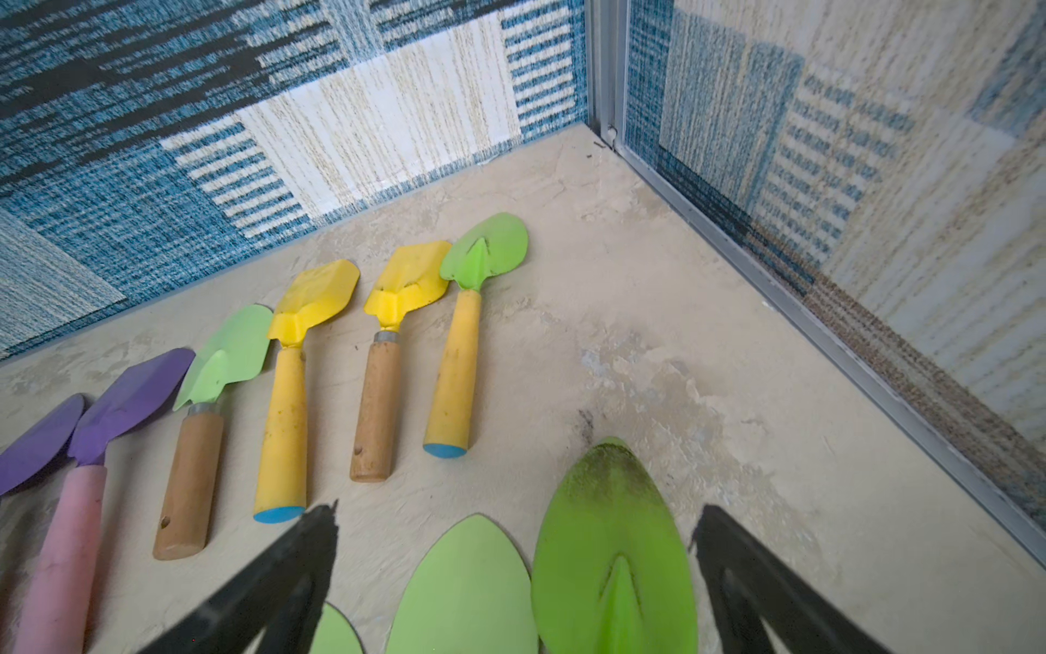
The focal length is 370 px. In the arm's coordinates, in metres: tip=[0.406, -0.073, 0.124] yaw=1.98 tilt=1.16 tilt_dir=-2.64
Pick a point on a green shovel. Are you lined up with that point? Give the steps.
Green shovel: at (614, 567)
Going straight down, the gripper lands at: (555, 577)
Error right in the picture ~ 0.024 m
Error up in the picture ~ 0.004 m
Picture right, in the arm's axes = (cos(yaw), sin(yaw)) = (cos(1.98), sin(1.98)) = (-0.398, 0.917)
Picture up, in the arm's axes = (-sin(yaw), cos(yaw)) = (-0.917, -0.398)
Move = error right * picture right + error up * picture up = 0.024 * (-0.398, 0.917) + 0.004 * (-0.917, -0.398) = (-0.013, 0.020) m
Goal = tip + move = (0.406, -0.073) + (-0.013, 0.020) = (0.393, -0.053) m
Distance to move = sqrt((-0.013)**2 + 0.020**2) = 0.024 m
Lined up (within 0.02 m)? 0.024 >= 0.02, so no
